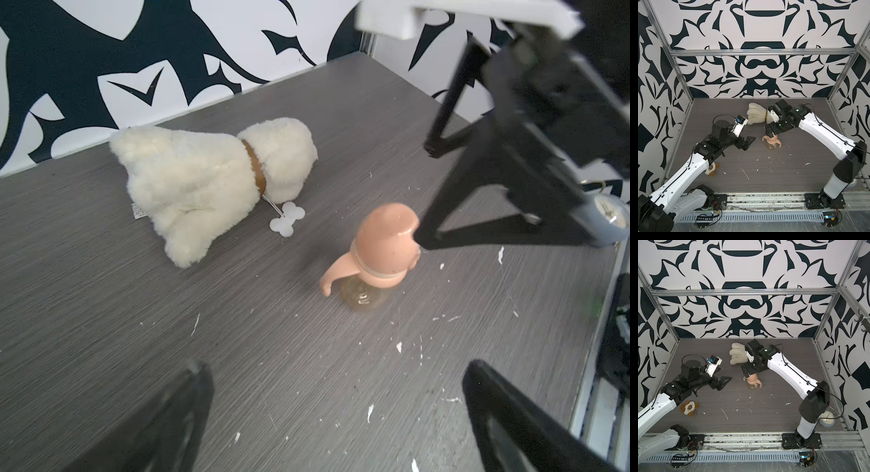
d(the amber bottle at (362, 299), the cream plush dog at (209, 180)): 22.8 cm
distance between the surface at (576, 61) and the surface at (598, 446): 41.5 cm
the amber bottle at (362, 299) depth (from camera): 34.1 cm
the cream plush dog at (209, 180) depth value: 30.2 cm
the surface at (210, 206) z-depth: 31.7 cm
